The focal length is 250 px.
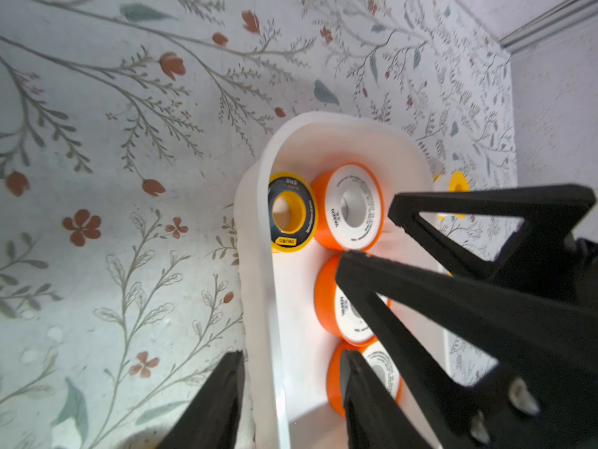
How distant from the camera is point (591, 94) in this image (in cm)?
49.5

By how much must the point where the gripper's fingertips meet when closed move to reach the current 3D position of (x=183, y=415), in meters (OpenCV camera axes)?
(-0.025, -0.010, -0.040)

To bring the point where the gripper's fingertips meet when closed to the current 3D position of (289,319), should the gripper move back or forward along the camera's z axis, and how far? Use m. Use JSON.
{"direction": "forward", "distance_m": 0.093}

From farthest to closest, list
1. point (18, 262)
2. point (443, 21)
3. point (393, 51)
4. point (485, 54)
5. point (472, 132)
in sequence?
point (485, 54), point (472, 132), point (443, 21), point (393, 51), point (18, 262)

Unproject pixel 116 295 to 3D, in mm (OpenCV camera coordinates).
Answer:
(-100, 36, 138)

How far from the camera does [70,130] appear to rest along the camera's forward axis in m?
0.128

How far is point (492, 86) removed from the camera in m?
0.464

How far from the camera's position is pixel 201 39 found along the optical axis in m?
0.164

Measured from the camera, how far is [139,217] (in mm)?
145

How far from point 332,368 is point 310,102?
0.688 feet

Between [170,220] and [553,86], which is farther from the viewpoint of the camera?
[553,86]

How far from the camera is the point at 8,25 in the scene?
11.6 cm

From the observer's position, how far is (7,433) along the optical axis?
4.51 inches

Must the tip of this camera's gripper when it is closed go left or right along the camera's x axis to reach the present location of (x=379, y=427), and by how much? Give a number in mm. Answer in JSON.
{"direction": "right", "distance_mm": 20}

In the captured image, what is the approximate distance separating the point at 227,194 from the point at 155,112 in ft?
0.200

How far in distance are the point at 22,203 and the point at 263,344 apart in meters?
0.129

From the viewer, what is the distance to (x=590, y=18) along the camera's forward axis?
48.1 cm

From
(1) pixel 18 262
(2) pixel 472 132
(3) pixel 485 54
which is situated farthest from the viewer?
(3) pixel 485 54

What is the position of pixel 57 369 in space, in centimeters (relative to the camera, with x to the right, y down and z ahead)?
(-12.0, 6.7, 12.5)

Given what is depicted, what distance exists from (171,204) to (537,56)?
0.785 m

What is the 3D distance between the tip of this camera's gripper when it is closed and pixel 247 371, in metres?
0.105

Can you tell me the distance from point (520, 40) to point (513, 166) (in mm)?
263

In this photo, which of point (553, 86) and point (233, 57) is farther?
point (553, 86)

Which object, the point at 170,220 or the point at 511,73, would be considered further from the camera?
the point at 511,73

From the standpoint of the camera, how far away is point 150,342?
0.483 ft

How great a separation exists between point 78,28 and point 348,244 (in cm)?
20.1

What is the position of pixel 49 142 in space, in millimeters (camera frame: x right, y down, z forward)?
(-123, -38, 123)
